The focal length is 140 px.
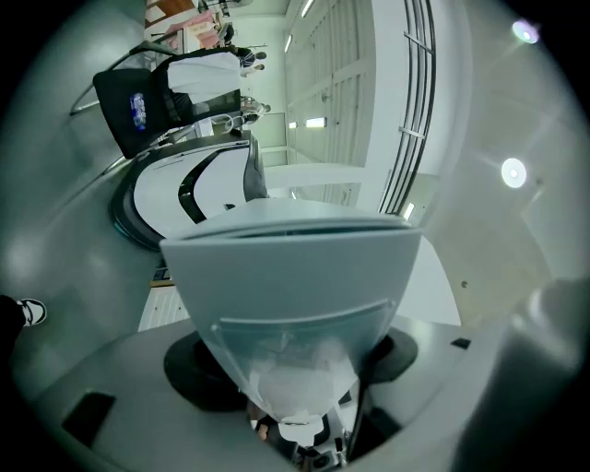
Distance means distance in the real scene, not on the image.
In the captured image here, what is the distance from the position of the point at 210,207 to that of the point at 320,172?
1363 mm

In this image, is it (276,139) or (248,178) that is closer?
(248,178)

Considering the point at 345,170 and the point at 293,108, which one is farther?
the point at 293,108

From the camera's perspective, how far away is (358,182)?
1.947 meters

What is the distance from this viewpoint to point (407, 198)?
96.34 inches

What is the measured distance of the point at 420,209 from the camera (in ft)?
7.458

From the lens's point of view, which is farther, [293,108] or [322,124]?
[293,108]

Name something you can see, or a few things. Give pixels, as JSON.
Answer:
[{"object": "board", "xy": [285, 267]}]

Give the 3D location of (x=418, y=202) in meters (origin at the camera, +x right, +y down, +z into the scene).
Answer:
(2.557, -0.718, 2.250)

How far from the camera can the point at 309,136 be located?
11.067ft

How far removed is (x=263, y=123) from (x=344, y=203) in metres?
4.965

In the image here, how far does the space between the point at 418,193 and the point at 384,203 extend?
781 mm

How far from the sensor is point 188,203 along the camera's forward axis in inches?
27.66

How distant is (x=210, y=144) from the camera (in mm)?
726

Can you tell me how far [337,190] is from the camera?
8.528 feet

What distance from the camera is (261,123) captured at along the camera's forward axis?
15.048 ft

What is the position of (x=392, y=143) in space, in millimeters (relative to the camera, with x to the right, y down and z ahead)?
(1413, -1356, 1536)

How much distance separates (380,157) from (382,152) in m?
0.072
